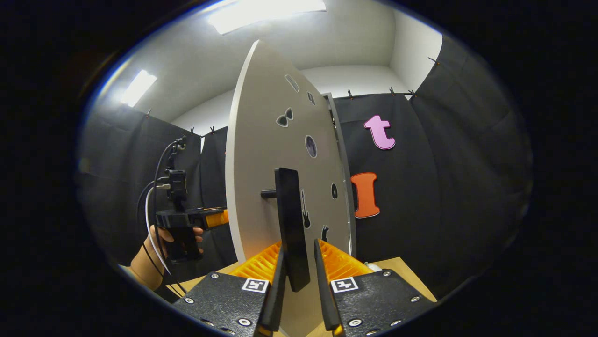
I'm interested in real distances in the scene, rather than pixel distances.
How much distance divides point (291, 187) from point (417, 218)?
3.286 ft

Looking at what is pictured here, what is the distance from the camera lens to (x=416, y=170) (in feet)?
2.542

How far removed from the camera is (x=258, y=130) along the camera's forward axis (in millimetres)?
177

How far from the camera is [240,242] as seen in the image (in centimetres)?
12.2

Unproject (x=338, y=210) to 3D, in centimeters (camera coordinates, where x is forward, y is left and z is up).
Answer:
(35.3, -9.3, -10.7)

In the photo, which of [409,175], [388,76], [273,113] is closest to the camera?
[273,113]

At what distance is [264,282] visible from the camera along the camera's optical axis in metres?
0.071

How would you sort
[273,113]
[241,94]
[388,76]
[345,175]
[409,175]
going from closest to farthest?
[241,94], [273,113], [345,175], [409,175], [388,76]

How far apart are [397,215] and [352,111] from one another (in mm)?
900

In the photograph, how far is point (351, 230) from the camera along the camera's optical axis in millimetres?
405

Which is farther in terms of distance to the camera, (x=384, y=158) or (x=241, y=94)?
(x=384, y=158)

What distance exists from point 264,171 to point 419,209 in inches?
39.96

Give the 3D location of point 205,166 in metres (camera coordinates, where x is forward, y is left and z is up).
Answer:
(1.174, 0.861, 0.055)

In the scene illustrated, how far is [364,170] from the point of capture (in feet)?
3.026

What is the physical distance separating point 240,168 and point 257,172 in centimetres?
2.3

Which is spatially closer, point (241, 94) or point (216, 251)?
point (241, 94)

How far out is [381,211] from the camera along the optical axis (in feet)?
2.743

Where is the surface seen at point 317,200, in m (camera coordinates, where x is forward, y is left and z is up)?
(0.272, -0.033, -0.059)

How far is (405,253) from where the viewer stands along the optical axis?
0.686 meters

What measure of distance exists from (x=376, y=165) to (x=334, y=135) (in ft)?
1.925

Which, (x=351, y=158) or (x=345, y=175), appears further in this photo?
(x=351, y=158)

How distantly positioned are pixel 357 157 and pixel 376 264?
0.851 meters

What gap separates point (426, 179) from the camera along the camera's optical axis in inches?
28.61
